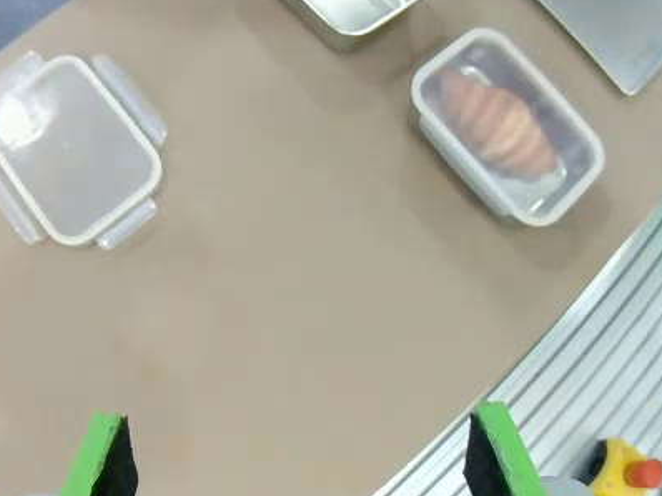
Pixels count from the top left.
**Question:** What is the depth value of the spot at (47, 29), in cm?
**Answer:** 57.5 cm

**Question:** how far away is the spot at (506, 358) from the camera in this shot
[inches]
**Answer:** 22.5 in

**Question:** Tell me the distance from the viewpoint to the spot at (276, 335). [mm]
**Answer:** 547 mm

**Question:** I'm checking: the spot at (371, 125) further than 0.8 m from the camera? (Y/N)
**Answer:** N

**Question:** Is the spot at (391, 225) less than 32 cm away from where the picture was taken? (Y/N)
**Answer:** N

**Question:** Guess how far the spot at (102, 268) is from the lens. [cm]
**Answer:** 53.7 cm

